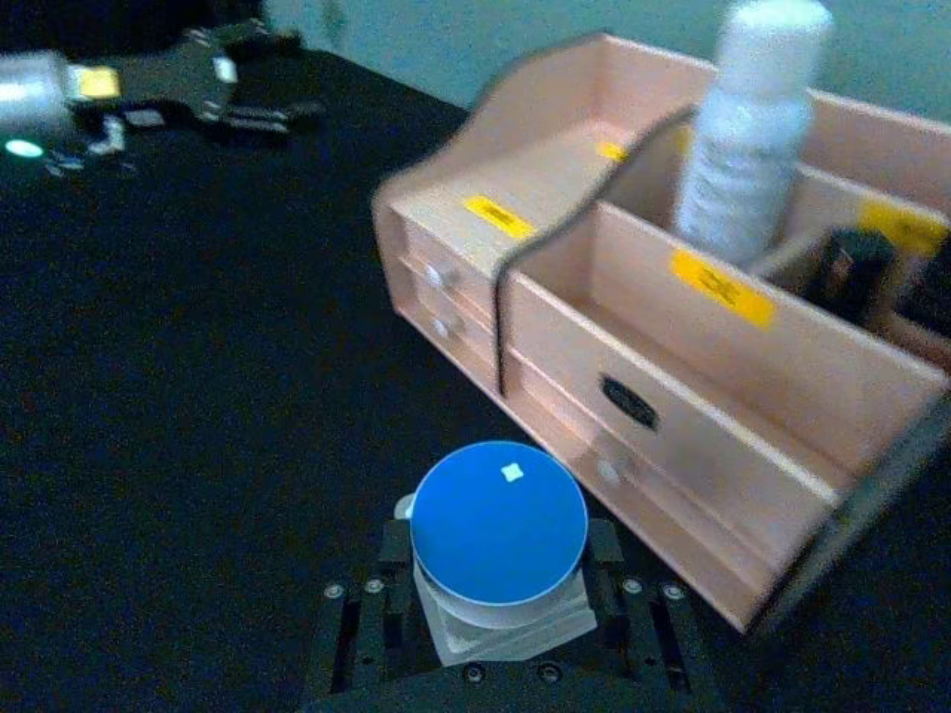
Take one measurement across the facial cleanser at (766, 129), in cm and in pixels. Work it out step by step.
Real span: about 4.2 cm
Opposite edges: (698, 110), (804, 140)
Span in the image = sqrt((804 - 698)^2 + (140 - 110)^2) = 110 px
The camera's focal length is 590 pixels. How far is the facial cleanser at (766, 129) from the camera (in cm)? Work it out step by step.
Distance = focal length * real span / span in the image = 590 * 4.2 / 110 = 22.5 cm
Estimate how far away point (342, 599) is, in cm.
13.3
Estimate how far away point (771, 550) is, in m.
0.212
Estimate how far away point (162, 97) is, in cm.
36.2
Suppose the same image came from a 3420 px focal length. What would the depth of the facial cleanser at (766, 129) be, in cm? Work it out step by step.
Distance = focal length * real span / span in the image = 3420 * 4.2 / 110 = 130.6 cm
